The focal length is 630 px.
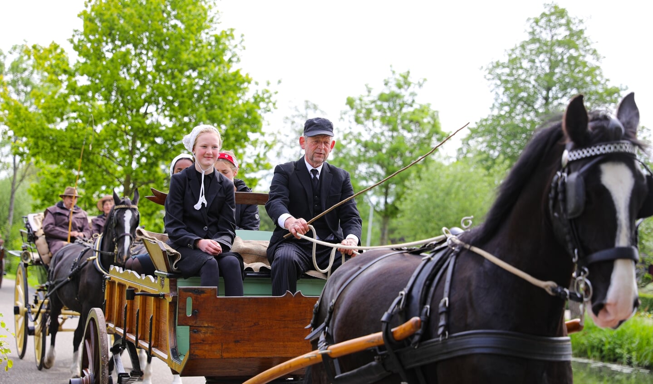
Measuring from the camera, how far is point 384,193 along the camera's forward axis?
32.6 meters

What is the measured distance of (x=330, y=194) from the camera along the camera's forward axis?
498 cm

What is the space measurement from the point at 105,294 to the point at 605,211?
6011 mm

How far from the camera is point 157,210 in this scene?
17.8 m

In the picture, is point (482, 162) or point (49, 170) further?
point (482, 162)

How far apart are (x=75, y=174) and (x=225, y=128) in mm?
4461

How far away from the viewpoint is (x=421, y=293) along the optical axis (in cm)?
280

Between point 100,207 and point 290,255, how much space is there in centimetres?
991

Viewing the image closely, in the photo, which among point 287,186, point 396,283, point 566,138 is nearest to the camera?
point 566,138

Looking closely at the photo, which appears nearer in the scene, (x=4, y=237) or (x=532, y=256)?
(x=532, y=256)

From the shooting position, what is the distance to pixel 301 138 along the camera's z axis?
16.8 ft

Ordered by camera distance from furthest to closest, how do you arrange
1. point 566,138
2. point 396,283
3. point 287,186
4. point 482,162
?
point 482,162
point 287,186
point 396,283
point 566,138

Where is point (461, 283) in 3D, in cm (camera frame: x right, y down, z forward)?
(56, 38, 264)

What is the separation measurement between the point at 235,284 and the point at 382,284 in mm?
1726

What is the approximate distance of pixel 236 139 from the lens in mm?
18344

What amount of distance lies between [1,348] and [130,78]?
14.2m

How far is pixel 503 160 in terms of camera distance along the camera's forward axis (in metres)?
29.0

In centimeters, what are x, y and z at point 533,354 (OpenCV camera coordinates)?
(79, 62, 240)

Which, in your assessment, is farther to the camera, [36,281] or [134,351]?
[36,281]

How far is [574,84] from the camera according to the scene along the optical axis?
87.5 feet

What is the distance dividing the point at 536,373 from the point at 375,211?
3142 centimetres

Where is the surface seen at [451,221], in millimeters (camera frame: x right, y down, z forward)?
(5540, 1330, 28062)

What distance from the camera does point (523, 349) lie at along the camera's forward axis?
240 cm
